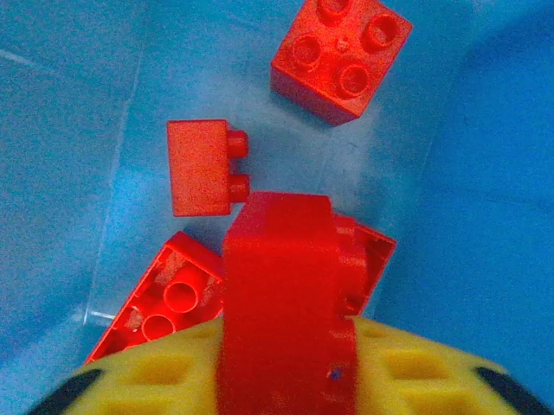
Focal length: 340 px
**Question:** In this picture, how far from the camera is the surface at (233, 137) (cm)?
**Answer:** 11.5

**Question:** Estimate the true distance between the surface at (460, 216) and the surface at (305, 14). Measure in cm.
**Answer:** 8.2

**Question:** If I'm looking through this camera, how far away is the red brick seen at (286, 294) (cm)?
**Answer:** 6.4

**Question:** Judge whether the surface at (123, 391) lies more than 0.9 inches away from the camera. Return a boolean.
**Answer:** true

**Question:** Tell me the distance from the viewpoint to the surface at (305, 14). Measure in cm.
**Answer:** 9.8

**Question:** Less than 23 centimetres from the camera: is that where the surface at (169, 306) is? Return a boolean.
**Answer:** true

